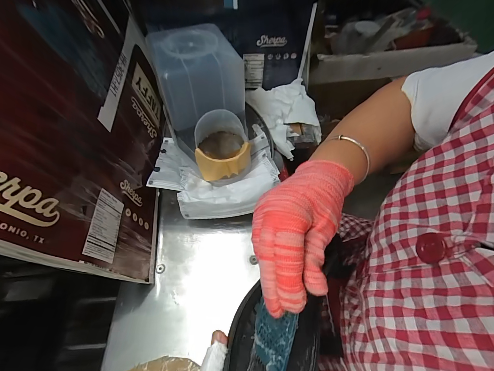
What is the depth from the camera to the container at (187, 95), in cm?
43.1
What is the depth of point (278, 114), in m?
0.504
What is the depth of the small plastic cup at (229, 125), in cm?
39.4
